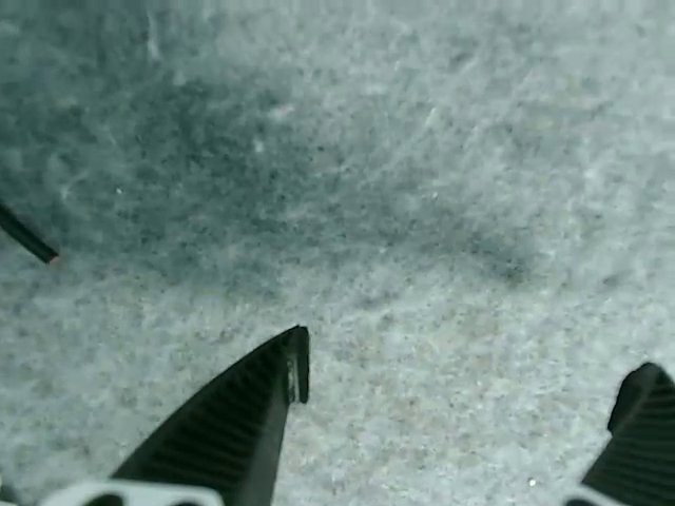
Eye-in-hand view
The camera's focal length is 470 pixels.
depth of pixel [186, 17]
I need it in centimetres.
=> Roughly 11.6 cm from the viewpoint.
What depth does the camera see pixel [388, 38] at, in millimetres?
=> 118 mm, roughly.
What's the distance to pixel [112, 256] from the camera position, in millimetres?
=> Somewhere near 130 mm.
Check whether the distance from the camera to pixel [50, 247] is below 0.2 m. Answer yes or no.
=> yes
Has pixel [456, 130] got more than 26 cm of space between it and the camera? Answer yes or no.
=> no
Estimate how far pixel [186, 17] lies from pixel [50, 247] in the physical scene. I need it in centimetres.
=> About 7.1 cm.
